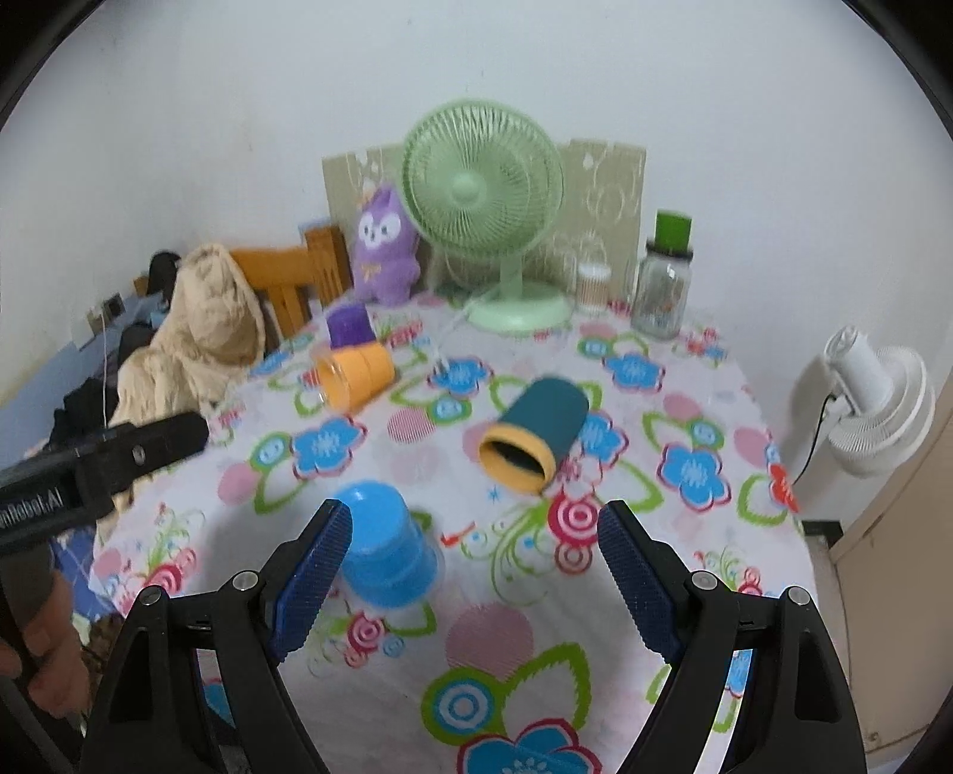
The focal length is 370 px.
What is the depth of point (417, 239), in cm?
59.1
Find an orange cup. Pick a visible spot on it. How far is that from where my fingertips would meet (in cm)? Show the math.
Where the fingertips would meet: pixel (476, 508), depth ≈ 12.9 cm
Orange cup: pixel (355, 374), depth ≈ 37.4 cm
Forward = object depth - fingertip depth = 37.4 - 12.9 = 24.5 cm
Right of the fingertips ≈ -12.6 cm
Down from the fingertips ≈ -7.2 cm
Distance = √(forward² + right² + down²) = √(24.5² + (-12.6)² + (-7.2)²) = 28.5 cm
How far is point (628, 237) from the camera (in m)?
0.541
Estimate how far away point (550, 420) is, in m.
0.298
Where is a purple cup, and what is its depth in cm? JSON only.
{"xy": [349, 324], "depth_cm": 41.7}
